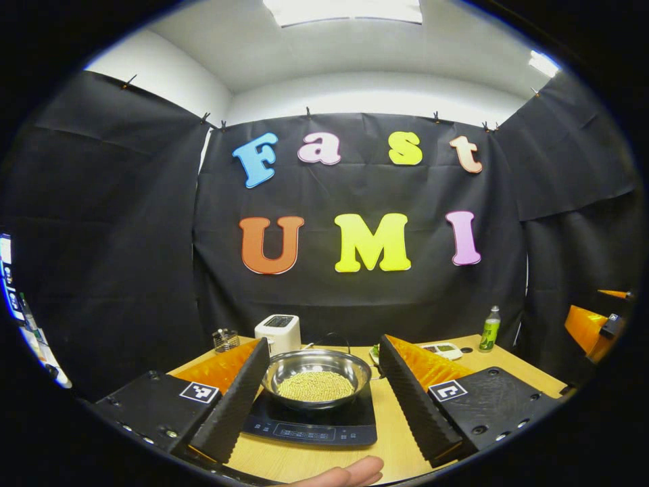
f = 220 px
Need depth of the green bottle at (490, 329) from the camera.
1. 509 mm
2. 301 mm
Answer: 1.
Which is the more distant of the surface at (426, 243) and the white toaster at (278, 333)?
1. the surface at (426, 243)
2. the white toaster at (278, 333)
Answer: 1.
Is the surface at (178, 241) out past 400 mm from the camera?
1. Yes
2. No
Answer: 1.
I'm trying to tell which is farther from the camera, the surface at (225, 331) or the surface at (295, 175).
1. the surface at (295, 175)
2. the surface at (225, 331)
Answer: 1.
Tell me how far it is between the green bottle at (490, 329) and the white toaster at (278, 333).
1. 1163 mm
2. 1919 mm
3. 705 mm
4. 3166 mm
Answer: 3.
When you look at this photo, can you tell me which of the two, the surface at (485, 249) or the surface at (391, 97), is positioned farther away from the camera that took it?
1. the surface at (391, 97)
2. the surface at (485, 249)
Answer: 1.
